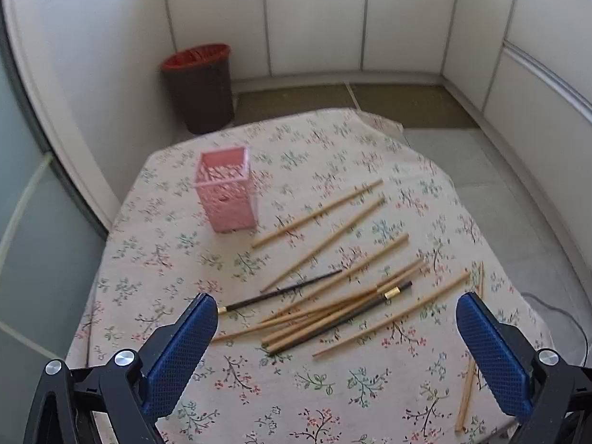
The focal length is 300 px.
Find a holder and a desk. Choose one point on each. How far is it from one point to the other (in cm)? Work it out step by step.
Holder: at (225, 196), depth ≈ 41.4 cm
Desk: at (157, 284), depth ≈ 38.5 cm
Offset in the image plane ≈ 17.6 cm
Depth offset = 41.4 - 38.5 = 2.9 cm
Straight-line distance = sqrt(offset in the image plane^2 + depth offset^2) = sqrt(17.6^2 + 2.9^2) = 17.8 cm
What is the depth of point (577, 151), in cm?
59.7
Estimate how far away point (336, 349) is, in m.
0.335
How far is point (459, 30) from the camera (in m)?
1.037
